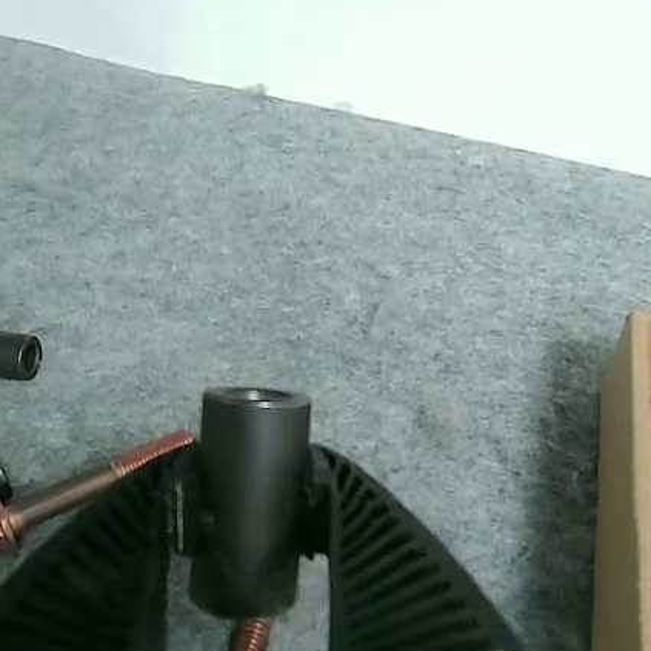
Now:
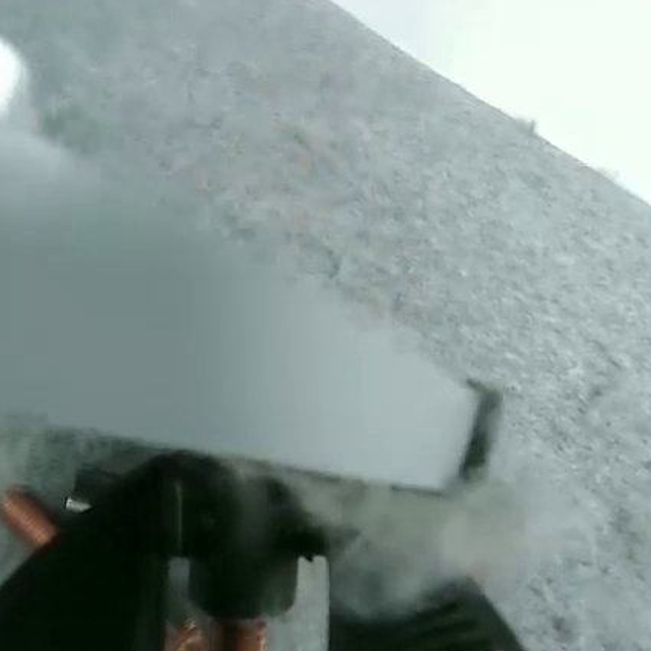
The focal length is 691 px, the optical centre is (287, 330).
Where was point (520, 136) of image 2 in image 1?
[251, 103]
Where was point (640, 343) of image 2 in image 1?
[405, 249]
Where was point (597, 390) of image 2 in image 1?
[376, 306]
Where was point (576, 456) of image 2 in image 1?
[368, 375]
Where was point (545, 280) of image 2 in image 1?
[305, 228]
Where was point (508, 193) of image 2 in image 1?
[251, 161]
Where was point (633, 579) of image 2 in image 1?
[444, 463]
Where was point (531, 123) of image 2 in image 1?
[259, 88]
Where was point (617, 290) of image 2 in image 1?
[374, 209]
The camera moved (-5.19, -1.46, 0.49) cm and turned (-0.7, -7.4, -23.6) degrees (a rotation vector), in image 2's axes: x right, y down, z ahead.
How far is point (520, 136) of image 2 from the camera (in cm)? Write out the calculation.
Match in image 1: (251, 103)
Lens distortion: small
Corrected for the turn = (251, 103) rotated by (0.7, 7.4, 23.6) degrees = (435, 114)
Shift in x = 435 - 520 = -85 px
Pixels from centre = 435 - 287 = 148 px
Depth = (focal length * move right - pixels from centre * move ahead) / shift = (691 * (-5.19) - 148 * 0.49) / (-85) = (-3586.29 - 72.52) / (-85) = -3658.81 / (-85) = 43.0 cm
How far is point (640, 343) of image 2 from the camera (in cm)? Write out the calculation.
Match in image 1: (405, 249)
Lens distortion: small
Corrected for the turn = (405, 249) rotated by (0.7, 7.4, 23.6) degrees = (523, 312)
Shift in x = 523 - 640 = -117 px
Pixels from centre = 523 - 287 = 236 px
Depth = (focal length * move right - pixels from centre * move ahead) / shift = (691 * (-5.19) - 236 * 0.49) / (-117) = (-3586.29 - 115.64) / (-117) = -3701.93 / (-117) = 31.6 cm
